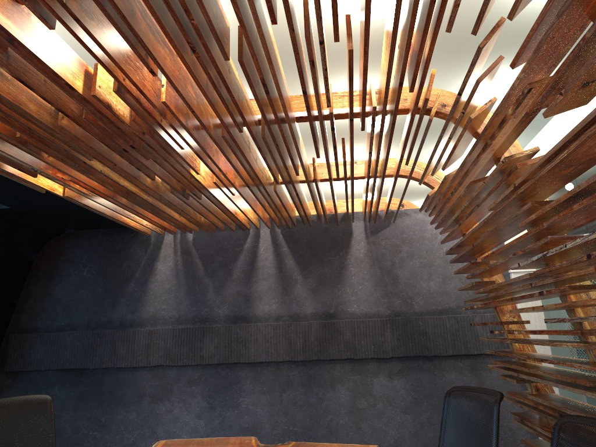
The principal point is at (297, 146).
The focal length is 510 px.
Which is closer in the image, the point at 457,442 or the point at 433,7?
the point at 433,7

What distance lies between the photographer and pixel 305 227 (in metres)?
6.77

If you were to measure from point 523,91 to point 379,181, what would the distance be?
2.63m

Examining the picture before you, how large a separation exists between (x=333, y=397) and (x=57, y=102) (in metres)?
4.82

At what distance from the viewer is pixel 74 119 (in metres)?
3.16

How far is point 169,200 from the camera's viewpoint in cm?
516

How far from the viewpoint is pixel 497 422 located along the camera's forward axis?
3.07m

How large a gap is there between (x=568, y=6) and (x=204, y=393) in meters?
5.99

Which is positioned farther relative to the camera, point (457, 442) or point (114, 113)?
point (457, 442)

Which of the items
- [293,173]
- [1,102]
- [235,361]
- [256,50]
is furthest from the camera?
[235,361]

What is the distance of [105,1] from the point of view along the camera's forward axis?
83.9 inches

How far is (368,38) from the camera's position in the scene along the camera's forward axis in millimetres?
2424

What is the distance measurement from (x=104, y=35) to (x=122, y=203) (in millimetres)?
3102

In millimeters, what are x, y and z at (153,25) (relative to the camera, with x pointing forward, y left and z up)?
(2511, 709, 595)

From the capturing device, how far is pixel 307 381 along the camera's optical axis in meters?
6.14

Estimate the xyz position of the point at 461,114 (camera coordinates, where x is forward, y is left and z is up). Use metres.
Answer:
(3.13, -1.00, 0.20)

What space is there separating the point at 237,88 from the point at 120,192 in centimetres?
234

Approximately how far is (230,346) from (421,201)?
384cm

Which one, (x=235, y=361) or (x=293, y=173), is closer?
(x=293, y=173)

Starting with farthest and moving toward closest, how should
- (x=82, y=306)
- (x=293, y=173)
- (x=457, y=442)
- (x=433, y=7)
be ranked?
1. (x=82, y=306)
2. (x=293, y=173)
3. (x=457, y=442)
4. (x=433, y=7)

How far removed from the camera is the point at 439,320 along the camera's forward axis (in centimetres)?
620

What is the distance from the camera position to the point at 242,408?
241 inches

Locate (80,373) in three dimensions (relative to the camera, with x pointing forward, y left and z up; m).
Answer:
(6.44, 2.75, -2.87)
